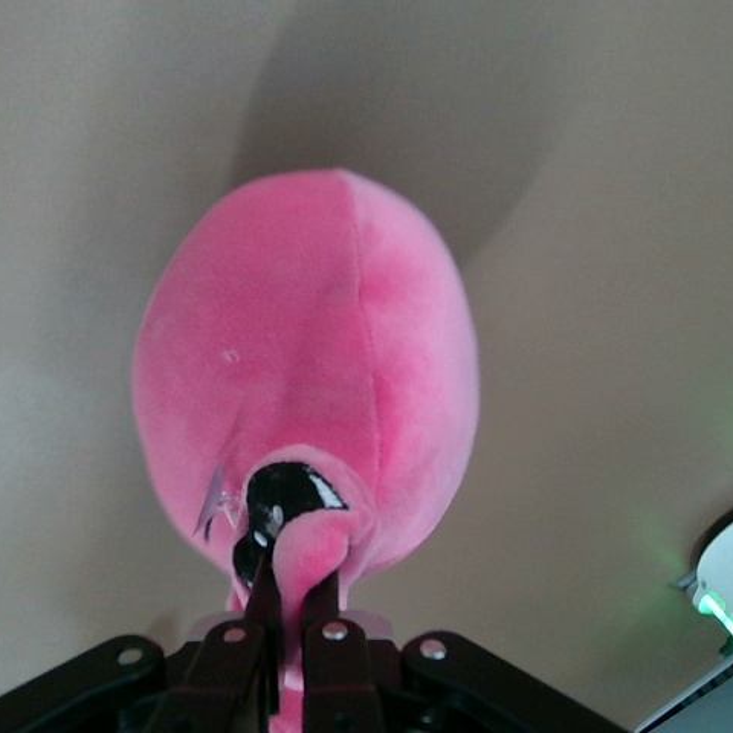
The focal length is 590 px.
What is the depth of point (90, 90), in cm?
29.2
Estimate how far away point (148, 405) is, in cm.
19.5
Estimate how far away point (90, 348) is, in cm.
36.8
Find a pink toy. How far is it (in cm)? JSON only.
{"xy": [306, 358], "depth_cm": 18.3}
